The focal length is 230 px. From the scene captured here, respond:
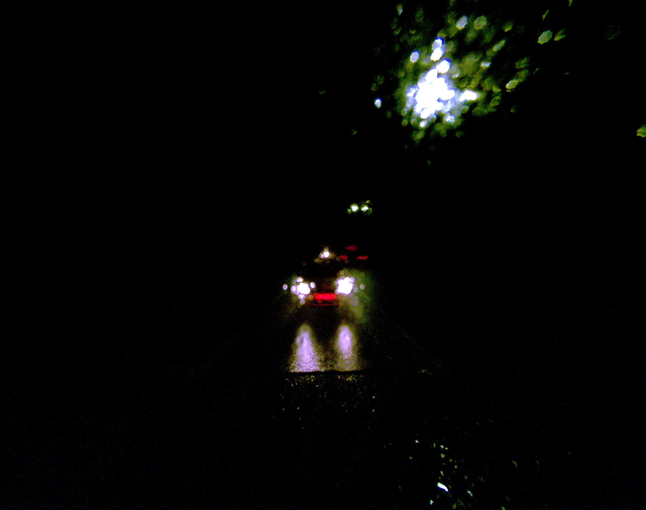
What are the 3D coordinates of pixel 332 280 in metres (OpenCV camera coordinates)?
(0.23, 0.69, 6.77)

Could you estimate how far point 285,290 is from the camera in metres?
11.3

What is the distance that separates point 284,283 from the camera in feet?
47.7

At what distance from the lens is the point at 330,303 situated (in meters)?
6.08

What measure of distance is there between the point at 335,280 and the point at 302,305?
1195mm

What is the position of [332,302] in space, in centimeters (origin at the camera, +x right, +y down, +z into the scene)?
(22, 121, 607)

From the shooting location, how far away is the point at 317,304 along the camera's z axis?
606cm

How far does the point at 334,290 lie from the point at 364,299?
2774 mm

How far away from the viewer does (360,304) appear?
7.68 metres

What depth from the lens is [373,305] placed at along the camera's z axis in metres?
7.45

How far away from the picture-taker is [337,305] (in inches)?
238

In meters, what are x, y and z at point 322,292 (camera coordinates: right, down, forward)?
(-0.06, 0.95, 6.18)

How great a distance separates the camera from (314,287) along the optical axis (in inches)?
244

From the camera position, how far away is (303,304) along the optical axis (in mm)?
6143
